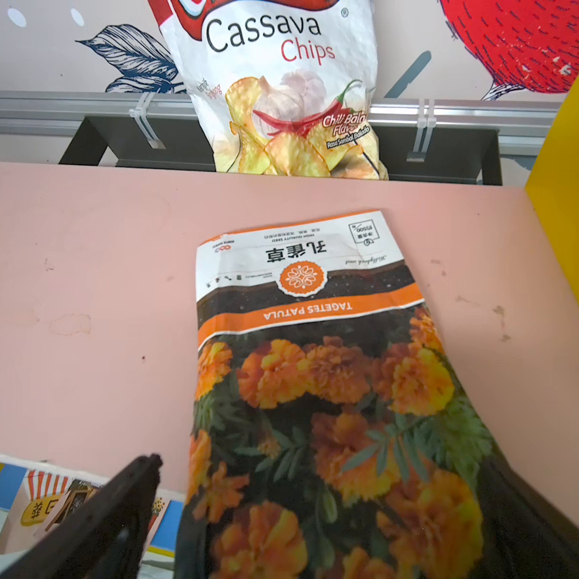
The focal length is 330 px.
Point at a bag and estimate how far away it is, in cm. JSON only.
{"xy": [341, 441], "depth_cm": 11.4}
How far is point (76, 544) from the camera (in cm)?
6.7
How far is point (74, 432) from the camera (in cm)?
12.6
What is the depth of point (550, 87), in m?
0.312
